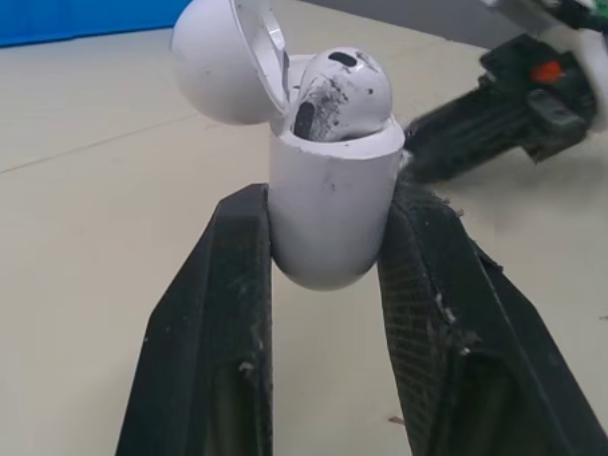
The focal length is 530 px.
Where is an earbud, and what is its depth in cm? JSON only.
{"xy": [343, 103], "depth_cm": 7.7}
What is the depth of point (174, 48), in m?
0.078
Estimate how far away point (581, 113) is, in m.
0.243
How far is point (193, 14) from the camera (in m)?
0.077
